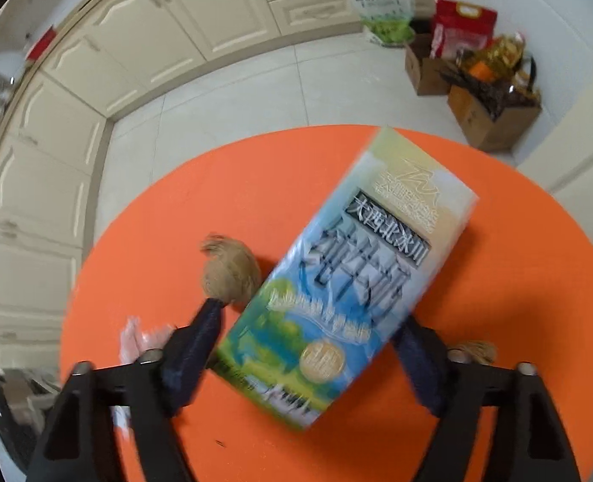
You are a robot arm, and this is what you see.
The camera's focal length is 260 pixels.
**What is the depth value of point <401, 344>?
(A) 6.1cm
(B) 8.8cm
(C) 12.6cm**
(B)

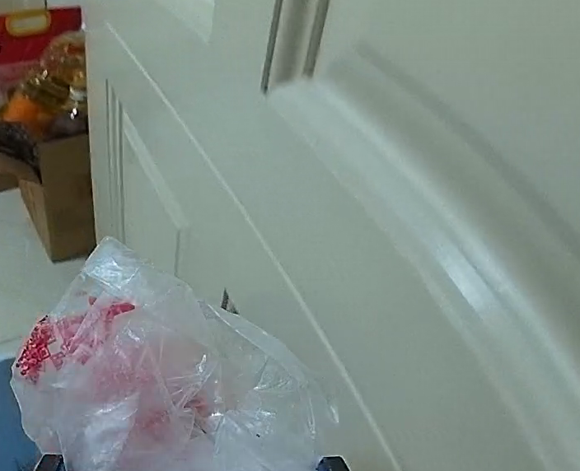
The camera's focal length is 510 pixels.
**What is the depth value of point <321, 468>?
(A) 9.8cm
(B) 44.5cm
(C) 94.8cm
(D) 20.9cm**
(A)

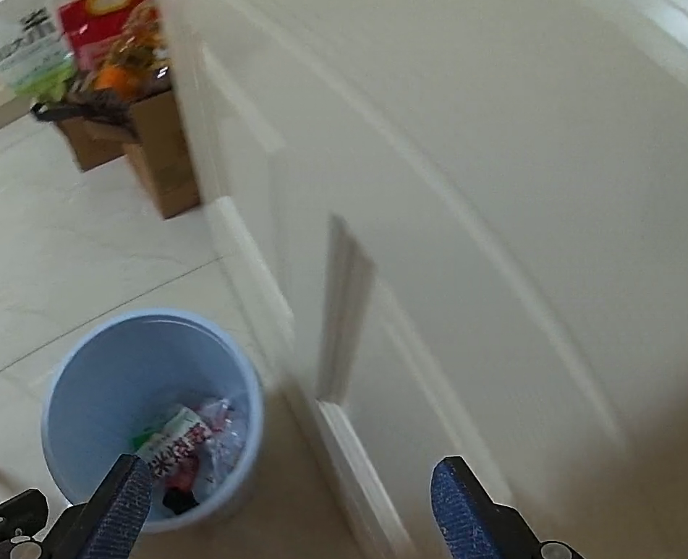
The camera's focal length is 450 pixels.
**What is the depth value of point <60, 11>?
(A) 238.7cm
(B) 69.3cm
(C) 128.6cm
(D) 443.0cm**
(B)

